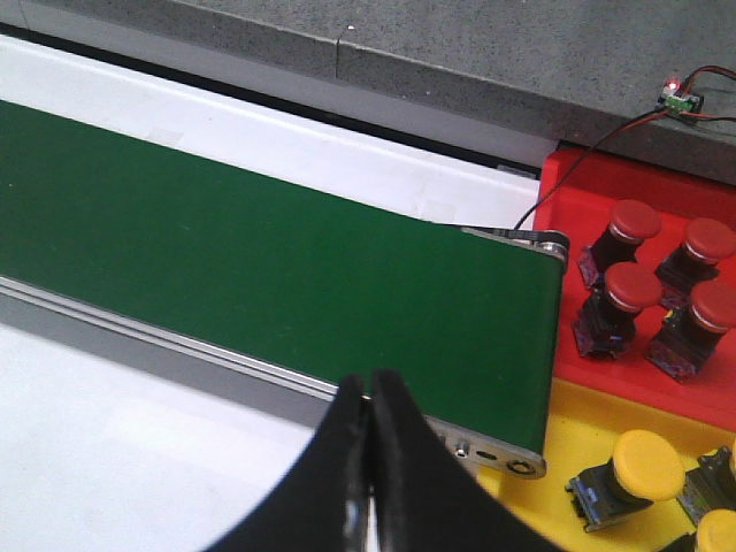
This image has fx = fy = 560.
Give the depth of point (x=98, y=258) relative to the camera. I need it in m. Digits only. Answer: 0.375
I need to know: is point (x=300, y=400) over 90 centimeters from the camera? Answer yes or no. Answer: no
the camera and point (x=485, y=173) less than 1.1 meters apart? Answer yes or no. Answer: yes
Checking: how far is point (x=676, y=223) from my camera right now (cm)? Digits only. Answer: 53.6
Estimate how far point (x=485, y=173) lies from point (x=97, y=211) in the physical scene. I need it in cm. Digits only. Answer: 35.4
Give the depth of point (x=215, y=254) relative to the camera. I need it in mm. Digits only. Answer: 385
